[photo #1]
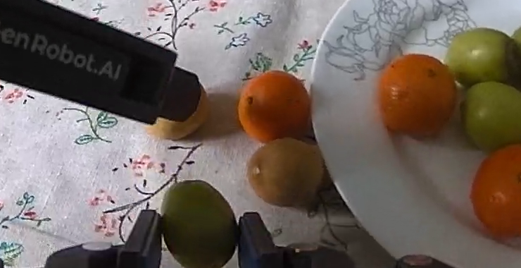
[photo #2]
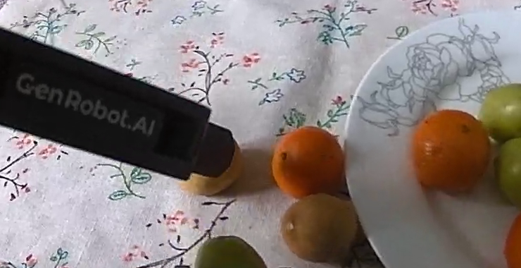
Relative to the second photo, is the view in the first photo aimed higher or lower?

lower

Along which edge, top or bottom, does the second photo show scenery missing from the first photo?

top

